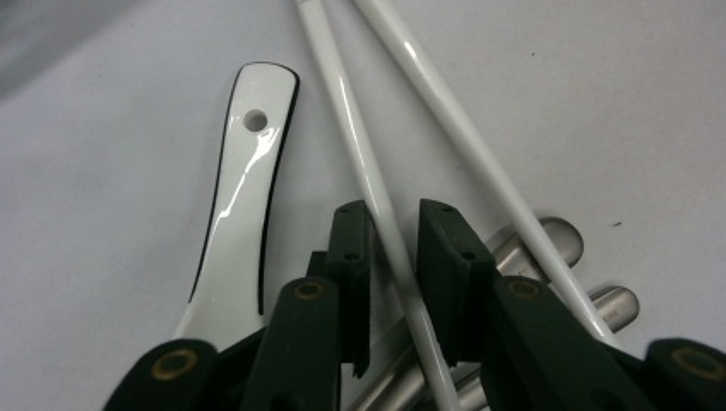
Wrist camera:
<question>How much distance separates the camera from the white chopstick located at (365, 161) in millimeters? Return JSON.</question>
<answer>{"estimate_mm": 111}</answer>
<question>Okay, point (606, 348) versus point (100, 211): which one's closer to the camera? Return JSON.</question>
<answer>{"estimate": "point (606, 348)"}</answer>
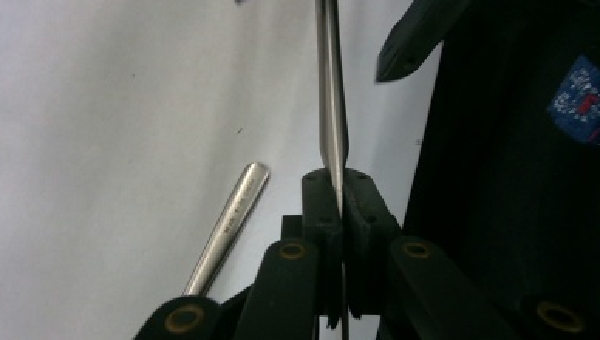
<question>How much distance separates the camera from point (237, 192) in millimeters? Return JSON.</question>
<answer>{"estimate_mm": 171}</answer>
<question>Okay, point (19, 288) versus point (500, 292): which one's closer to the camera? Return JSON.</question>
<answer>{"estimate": "point (19, 288)"}</answer>
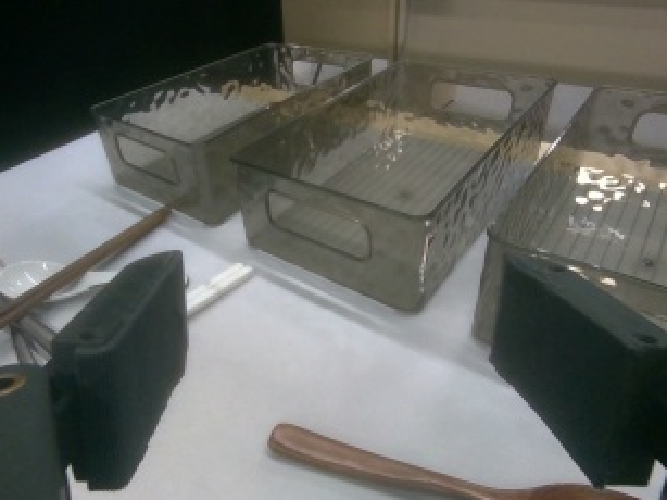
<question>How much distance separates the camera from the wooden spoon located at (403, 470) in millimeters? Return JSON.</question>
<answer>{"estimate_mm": 218}</answer>
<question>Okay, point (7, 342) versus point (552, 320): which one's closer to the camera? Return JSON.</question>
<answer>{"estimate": "point (552, 320)"}</answer>
